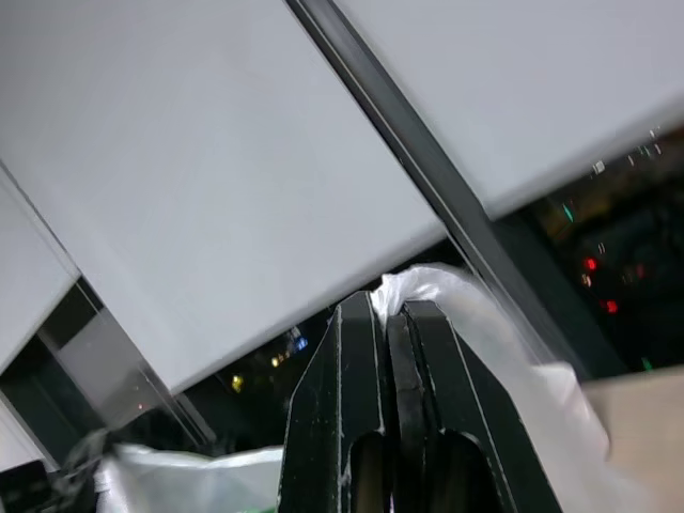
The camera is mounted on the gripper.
Between the surface at (370, 402) and the dark beam at (428, 182), which is further from where the shot was taken?
The dark beam at (428, 182).
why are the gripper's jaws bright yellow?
they're not yellow, they're black
What's the straight distance from the surface at (342, 406) over to the dark beam at (428, 182)? Answer in cm.
Approximately 67.1 centimeters.
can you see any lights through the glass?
yes, there are some small coloured lights in the dark outside.
How much distance separates the camera from the surface at (420, 186)? Answer in cm.
Approximately 71.1 centimeters.
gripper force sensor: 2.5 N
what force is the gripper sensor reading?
it's reading 2.5 N.
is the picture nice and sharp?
no, it's a bit soft and blurry overall.
